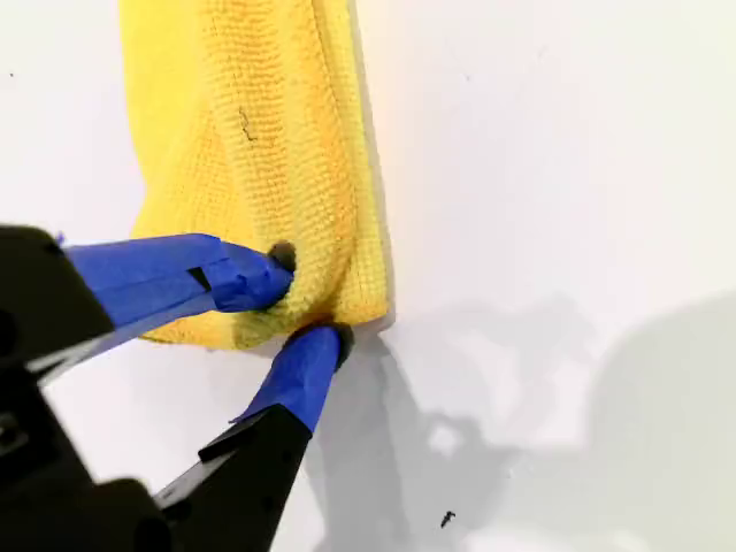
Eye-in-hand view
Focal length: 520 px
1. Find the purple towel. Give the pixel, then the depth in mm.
I can't find the purple towel in this picture.
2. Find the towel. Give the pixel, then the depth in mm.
(253, 115), 142 mm
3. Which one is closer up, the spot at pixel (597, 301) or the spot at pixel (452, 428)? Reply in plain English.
Comparing the spot at pixel (597, 301) and the spot at pixel (452, 428), the smaller distance from the camera belongs to the spot at pixel (597, 301).
